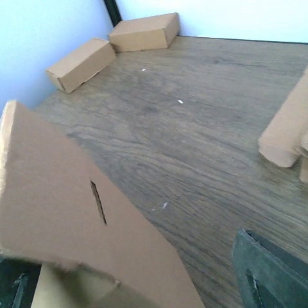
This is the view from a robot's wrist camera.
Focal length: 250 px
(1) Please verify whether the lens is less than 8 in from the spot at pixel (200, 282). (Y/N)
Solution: N
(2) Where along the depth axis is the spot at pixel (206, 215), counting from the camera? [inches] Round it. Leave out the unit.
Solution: 13
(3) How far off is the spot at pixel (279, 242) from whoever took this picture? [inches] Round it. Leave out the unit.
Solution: 12
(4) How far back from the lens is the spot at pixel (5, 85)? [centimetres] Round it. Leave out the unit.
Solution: 65
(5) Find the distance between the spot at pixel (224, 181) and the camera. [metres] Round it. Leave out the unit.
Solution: 0.37
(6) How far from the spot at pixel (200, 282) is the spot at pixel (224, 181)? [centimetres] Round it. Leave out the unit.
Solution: 14
